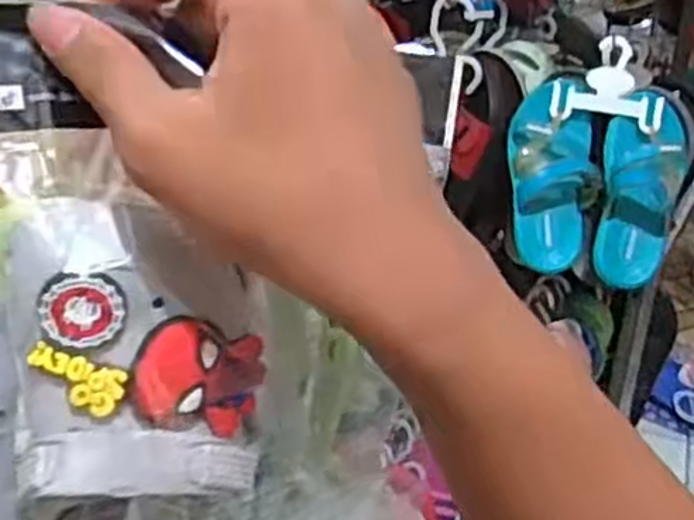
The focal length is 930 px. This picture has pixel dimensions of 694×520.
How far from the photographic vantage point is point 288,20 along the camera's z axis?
0.257 m

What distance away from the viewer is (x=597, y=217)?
3.008 feet

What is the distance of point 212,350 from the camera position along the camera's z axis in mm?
307

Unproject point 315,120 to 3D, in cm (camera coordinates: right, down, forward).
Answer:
(-0.8, -3.8, 25.4)

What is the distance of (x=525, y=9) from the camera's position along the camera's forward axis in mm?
1077

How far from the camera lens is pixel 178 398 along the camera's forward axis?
0.302 metres

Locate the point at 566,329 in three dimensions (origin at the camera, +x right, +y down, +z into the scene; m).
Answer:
(0.260, 0.082, 1.074)

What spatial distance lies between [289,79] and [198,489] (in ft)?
0.445

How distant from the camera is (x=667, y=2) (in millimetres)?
965

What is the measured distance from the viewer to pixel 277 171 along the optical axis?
0.834 feet

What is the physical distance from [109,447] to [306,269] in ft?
0.292

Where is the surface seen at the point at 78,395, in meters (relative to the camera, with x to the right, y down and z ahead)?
(-0.078, 0.040, 0.297)

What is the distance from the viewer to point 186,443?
0.305 meters

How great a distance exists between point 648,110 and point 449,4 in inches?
9.13

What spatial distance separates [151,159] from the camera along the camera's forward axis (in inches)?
10.43

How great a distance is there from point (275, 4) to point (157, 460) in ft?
0.464
